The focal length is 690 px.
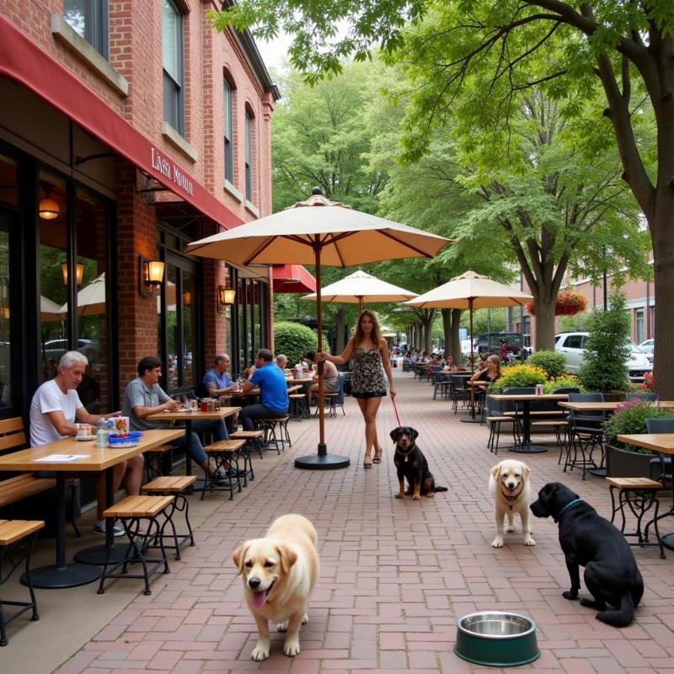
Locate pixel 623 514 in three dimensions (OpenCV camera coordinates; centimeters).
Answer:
(238, 147, 577)

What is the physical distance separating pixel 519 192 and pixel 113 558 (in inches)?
564

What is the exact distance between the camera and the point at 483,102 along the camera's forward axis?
11750 mm

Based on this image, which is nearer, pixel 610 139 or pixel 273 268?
pixel 610 139

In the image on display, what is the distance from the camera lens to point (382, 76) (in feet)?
76.3

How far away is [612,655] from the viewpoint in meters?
3.72

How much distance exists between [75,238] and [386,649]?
5.39 meters

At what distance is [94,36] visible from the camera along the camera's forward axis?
8188 mm

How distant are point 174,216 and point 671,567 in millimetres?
7707

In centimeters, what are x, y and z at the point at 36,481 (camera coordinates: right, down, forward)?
(-239, 115, 553)

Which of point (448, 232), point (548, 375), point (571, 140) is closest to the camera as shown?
point (571, 140)

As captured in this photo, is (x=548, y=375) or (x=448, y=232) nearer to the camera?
(x=548, y=375)

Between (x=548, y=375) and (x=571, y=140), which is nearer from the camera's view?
(x=571, y=140)

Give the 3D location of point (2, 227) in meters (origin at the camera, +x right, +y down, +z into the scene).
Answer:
(-2.89, -0.95, 6.01)

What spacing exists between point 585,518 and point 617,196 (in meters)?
15.0

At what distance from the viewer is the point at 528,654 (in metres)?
3.64

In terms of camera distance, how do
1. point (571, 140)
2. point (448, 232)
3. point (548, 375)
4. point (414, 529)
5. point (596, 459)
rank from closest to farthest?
point (414, 529) < point (596, 459) < point (571, 140) < point (548, 375) < point (448, 232)

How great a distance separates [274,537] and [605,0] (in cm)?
828

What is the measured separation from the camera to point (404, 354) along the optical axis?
5438cm

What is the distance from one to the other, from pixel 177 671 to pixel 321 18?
8.62m

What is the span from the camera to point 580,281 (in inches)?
1975

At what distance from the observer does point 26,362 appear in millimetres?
6270

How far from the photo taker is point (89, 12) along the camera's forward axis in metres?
8.09
